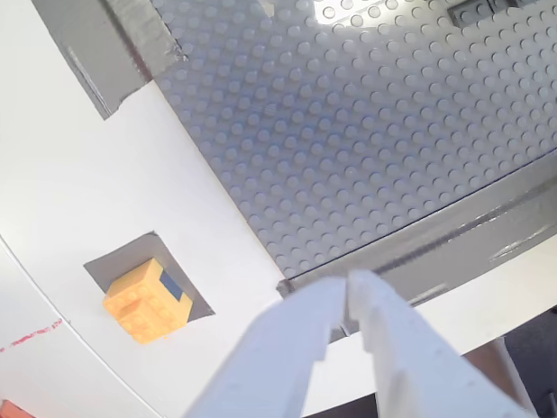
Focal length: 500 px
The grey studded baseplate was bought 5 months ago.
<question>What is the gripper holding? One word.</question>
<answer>Nothing</answer>
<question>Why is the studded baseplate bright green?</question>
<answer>The studded baseplate is actually grey, not green.</answer>
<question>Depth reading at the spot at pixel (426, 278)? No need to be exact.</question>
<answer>24 centimeters</answer>
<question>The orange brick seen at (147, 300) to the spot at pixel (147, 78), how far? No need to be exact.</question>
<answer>10 centimeters</answer>
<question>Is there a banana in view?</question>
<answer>No, there is no banana in view.</answer>
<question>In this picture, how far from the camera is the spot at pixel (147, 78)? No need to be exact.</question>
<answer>20 centimeters</answer>
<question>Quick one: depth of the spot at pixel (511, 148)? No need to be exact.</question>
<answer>20 centimeters</answer>
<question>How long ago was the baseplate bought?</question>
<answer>5 months ago</answer>
